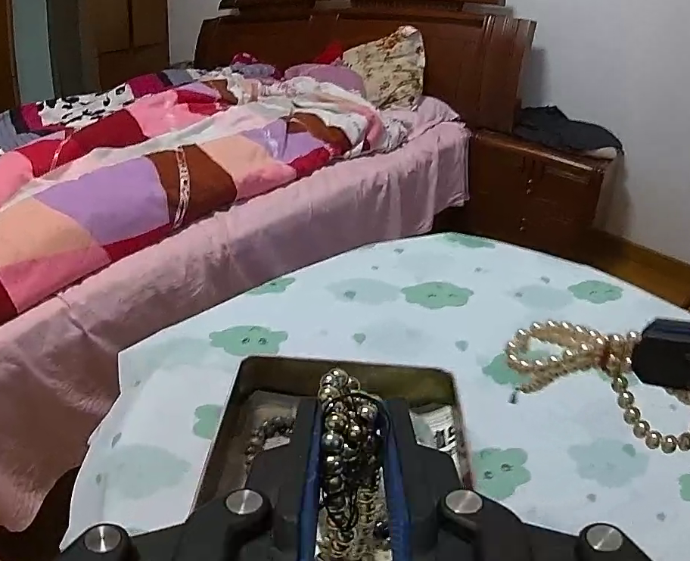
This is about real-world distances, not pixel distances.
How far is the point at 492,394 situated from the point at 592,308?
0.17 meters

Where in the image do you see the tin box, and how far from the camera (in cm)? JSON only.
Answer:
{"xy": [266, 375], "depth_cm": 32.5}

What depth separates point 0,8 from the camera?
1.84m

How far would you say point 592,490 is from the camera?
262 mm

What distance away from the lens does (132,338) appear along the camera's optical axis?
0.78m

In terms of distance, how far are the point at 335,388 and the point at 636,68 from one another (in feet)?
6.42

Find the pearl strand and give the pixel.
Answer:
(561, 349)

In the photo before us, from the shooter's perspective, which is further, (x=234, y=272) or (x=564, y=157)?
(x=564, y=157)

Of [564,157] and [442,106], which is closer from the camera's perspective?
[564,157]

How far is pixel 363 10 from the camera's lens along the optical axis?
74.94 inches

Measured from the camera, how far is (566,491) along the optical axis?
264mm

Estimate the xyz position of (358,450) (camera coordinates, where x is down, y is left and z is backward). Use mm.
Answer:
(41, -3, -107)

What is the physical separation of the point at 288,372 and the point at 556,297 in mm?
293

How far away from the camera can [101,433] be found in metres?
0.32

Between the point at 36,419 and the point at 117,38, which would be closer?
the point at 36,419

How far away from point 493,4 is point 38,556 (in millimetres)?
2266

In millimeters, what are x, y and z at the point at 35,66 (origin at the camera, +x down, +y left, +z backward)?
(-1745, 2492, -2861)

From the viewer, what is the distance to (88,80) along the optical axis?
267.9cm

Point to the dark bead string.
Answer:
(350, 443)

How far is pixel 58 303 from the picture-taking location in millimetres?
683
